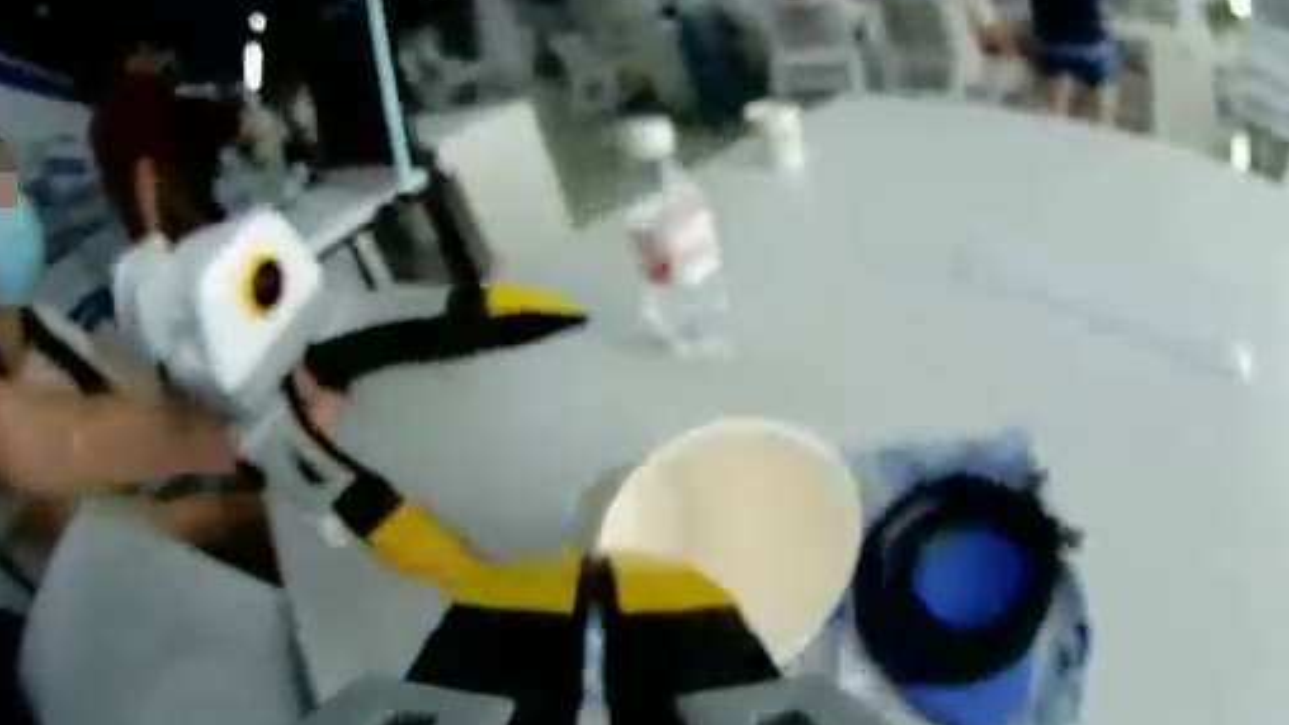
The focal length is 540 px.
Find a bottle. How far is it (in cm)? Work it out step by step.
Position in the image: (671, 221)
Opposite edges: (634, 242), (713, 227)
Span in the image = √((713 - 634)² + (242 - 227)²) = 80 px
Real span ≈ 5.7 cm
Depth = focal length × real span / span in the image = 540 × 5.7 / 80 = 38.5 cm
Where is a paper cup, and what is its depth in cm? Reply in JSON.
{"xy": [744, 500], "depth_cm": 12.5}
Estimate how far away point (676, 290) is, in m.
0.381
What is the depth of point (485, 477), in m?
0.366
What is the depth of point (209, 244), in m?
0.172
